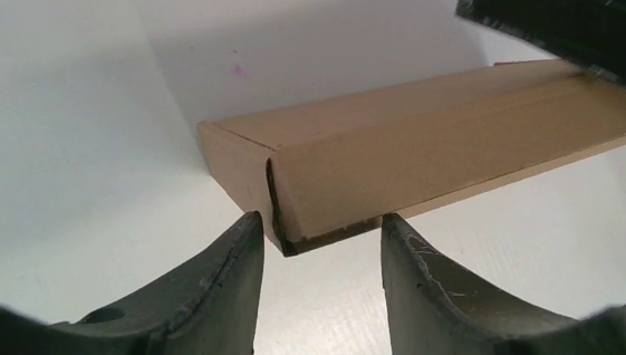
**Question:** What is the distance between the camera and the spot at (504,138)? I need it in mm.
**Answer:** 159 millimeters.

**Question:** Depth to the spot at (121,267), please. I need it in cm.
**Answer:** 24.8 centimeters.

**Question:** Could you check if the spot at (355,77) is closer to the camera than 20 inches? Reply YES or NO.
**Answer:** YES.

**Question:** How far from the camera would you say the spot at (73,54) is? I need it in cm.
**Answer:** 24.6 centimeters.

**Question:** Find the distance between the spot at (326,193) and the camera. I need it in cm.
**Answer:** 14.1 centimeters.

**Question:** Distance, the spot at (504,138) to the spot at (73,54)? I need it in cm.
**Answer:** 21.3 centimeters.

